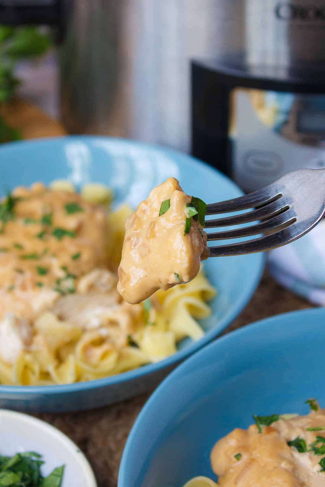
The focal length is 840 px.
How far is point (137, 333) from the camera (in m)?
0.425
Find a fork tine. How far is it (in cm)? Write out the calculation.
Pixel: (261, 242)
Endpoints: (209, 256), (317, 222)
Apparent size = sqrt((317 - 209)^2 + (256 - 222)^2) = 113 px
Physical size ≈ 4.0 cm
Depth = focal length * physical size / apparent size = 840 * 4.0 / 113 = 29.7 cm
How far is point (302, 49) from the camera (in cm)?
43.9
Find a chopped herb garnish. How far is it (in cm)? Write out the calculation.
Pixel: (197, 210)
Endpoints: (192, 196), (203, 226)
Apparent size = sqrt((203 - 192)^2 + (226 - 196)^2) = 32 px
Physical size ≈ 1.1 cm
Depth = focal length * physical size / apparent size = 840 * 1.1 / 32 = 28.9 cm
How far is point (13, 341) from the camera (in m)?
0.405
